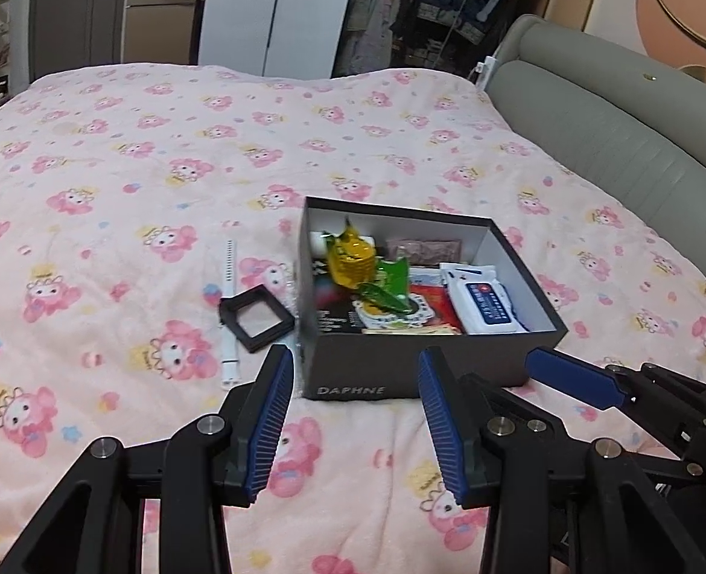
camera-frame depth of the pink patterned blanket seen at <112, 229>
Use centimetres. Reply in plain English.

Roughly 46.8 cm from the viewpoint.

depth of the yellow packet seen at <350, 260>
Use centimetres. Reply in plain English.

Roughly 42.6 cm from the viewpoint.

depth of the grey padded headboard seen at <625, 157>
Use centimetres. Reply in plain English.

Roughly 77.2 cm from the viewpoint.

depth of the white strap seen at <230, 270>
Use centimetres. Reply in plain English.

Roughly 47.6 cm from the viewpoint.

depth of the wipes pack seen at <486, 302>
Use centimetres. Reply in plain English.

Roughly 46.3 cm from the viewpoint.

